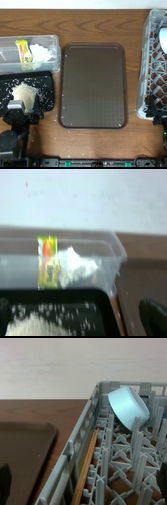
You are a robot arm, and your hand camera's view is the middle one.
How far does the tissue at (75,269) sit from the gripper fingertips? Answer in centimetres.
19.4 centimetres
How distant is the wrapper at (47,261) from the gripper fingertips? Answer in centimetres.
18.8 centimetres
